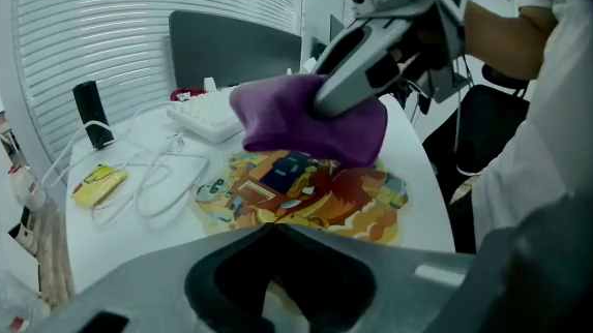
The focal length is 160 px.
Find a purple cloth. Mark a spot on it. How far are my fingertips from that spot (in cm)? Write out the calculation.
Where the fingertips would meet: at (285, 221), depth ≈ 11.0 cm
Purple cloth: at (299, 123), depth ≈ 11.8 cm
Forward = object depth - fingertip depth = 11.8 - 11.0 = 0.8 cm
Right of the fingertips ≈ 1.1 cm
Down from the fingertips ≈ -7.4 cm
Total distance = √(forward² + right² + down²) = √(0.8² + 1.1² + (-7.4)²) = 7.5 cm
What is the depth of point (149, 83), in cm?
33.7
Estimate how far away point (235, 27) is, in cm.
43.8
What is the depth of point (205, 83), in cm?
43.6
